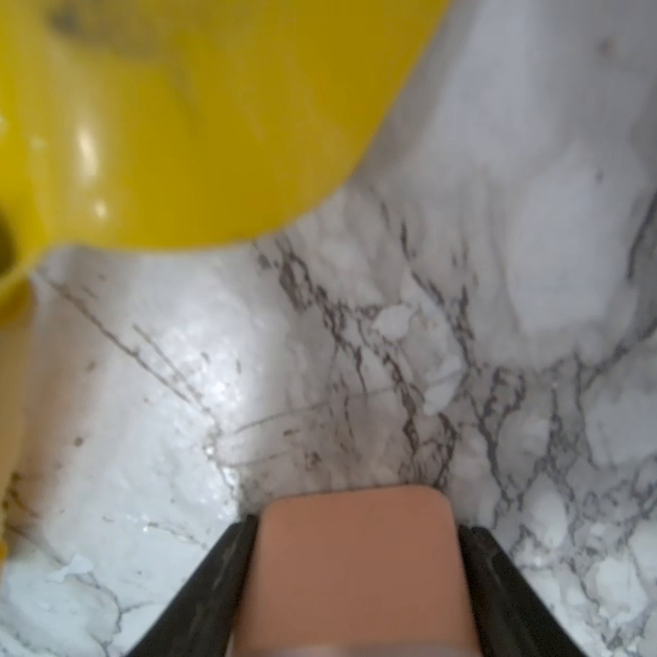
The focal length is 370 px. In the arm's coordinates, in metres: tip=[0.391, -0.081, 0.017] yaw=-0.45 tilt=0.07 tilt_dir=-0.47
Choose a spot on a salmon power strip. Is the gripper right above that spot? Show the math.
Salmon power strip: at (358, 574)
Spot straight below the gripper: (352, 526)
Error right in the image ≈ 0.000 m
Error up in the image ≈ 0.009 m (measured parallel to the ground, though from here the point appears below the landing spot)
Image right, in the arm's axes = (cos(yaw), sin(yaw)) = (cos(-0.45), sin(-0.45)) = (0.900, -0.435)
Image up, in the arm's axes = (-sin(yaw), cos(yaw)) = (0.435, 0.900)
Move = error right × image right + error up × image up = 0.000 × (0.900, -0.435) + 0.009 × (0.435, 0.900) = (0.004, 0.008) m
New position = tip + move = (0.391, -0.081) + (0.004, 0.008) = (0.395, -0.073) m
Length of the move = √(0.004² + 0.008²) = 0.009 m
Lined up (within 0.02 m)? 0.009 < 0.02, so yes
